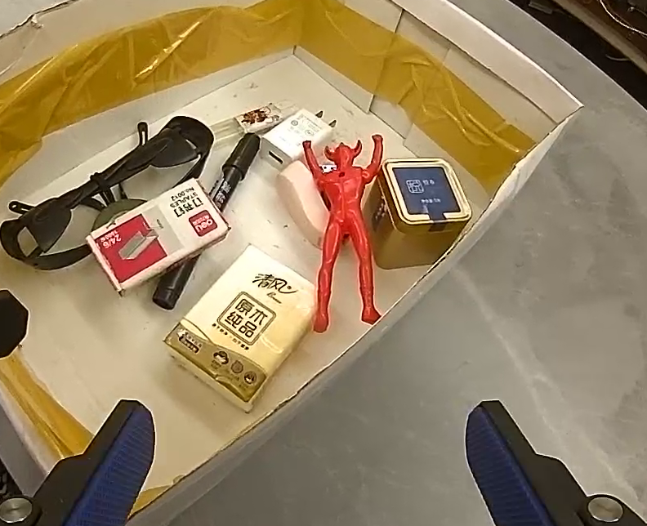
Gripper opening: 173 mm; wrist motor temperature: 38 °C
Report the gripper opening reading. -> 173 mm
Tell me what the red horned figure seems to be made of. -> It seems to be made of plastic.
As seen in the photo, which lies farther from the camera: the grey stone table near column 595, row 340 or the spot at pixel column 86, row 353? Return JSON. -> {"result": "grey stone table near column 595, row 340"}
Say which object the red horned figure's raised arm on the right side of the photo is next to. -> It is next to a gold tin with a dark blue label on its lid.
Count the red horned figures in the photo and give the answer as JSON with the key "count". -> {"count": 1}
